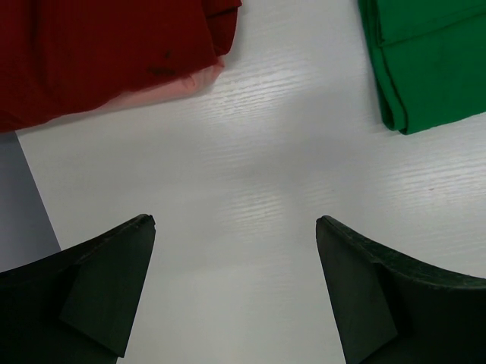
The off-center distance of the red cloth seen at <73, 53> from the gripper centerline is 108 millimeters left.
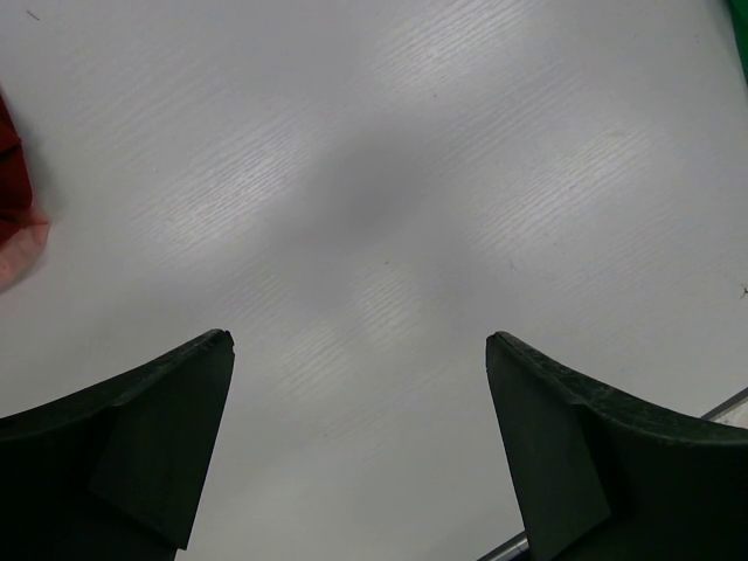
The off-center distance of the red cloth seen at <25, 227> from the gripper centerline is 183 millimeters left.
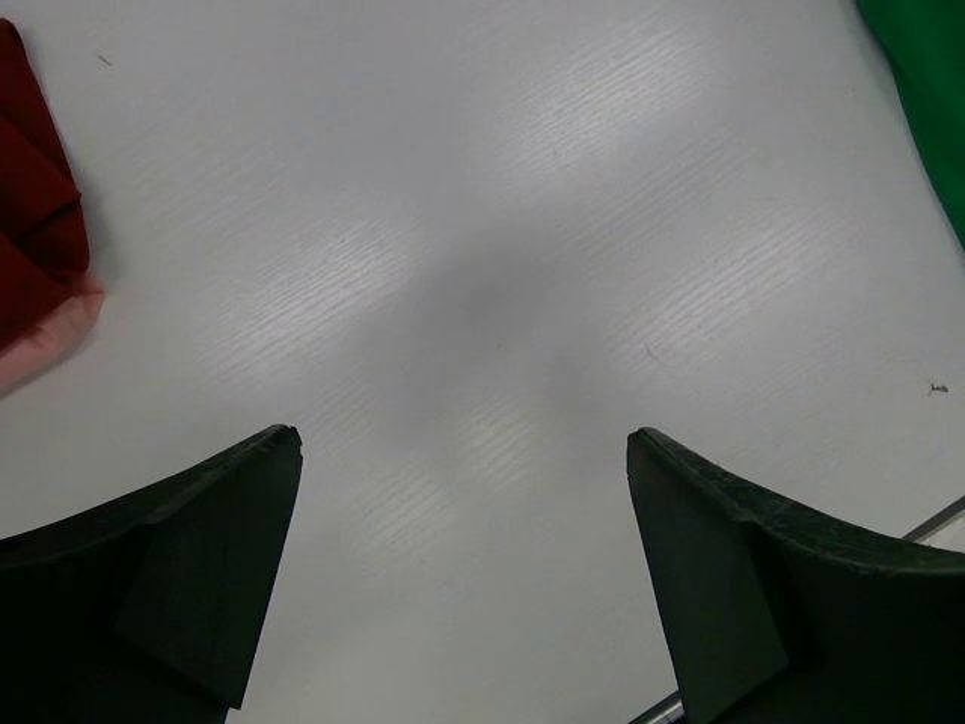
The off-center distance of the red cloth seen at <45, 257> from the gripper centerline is 186 millimeters left.
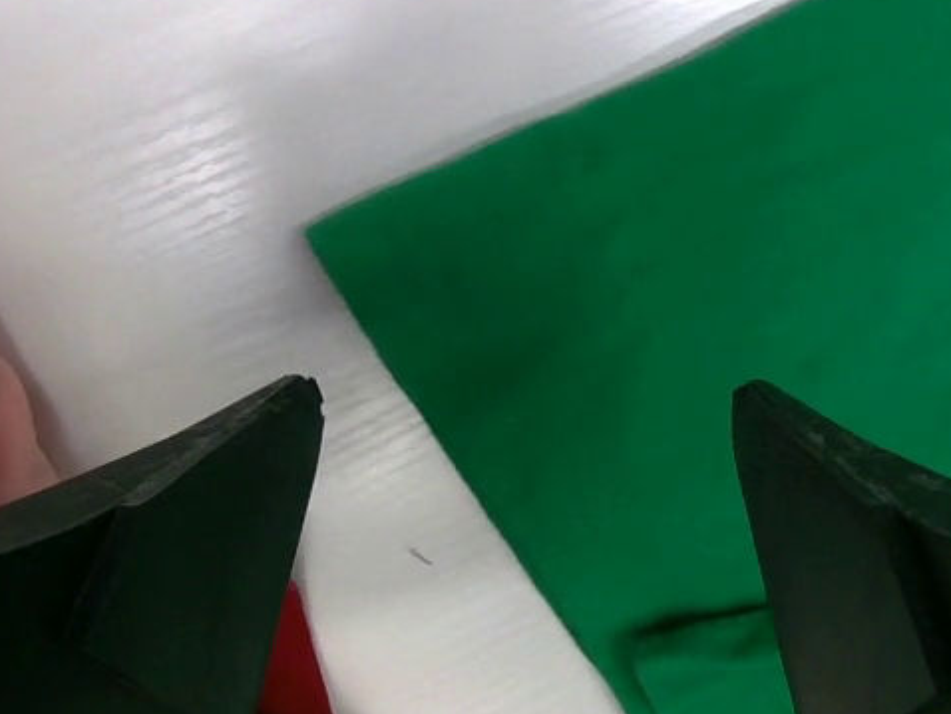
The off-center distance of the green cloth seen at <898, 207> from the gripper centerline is 88 millimeters right.
